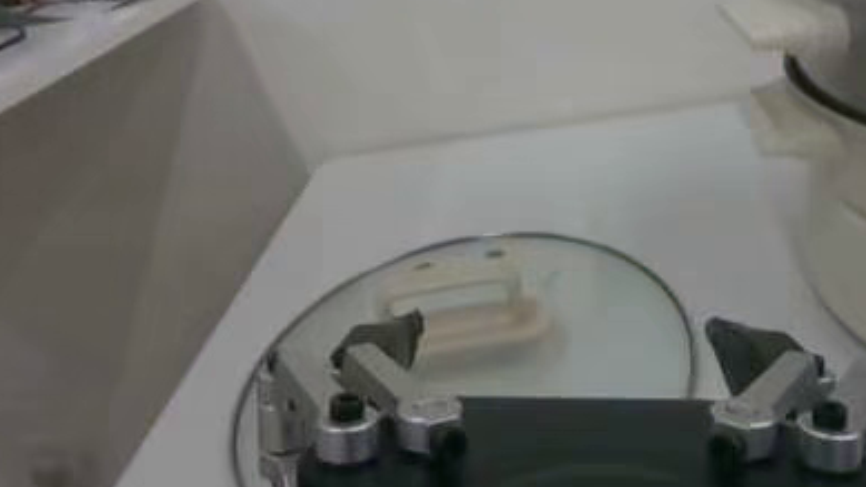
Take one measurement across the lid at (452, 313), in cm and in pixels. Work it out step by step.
Actual size ≈ 26.6 cm
Opposite edges: (309, 310), (687, 318)
Size in pixels = √((687 - 309)² + (318 - 310)²) = 378 px
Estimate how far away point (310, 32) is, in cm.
73.8
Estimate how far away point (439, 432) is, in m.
0.147
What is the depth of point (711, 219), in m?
0.561
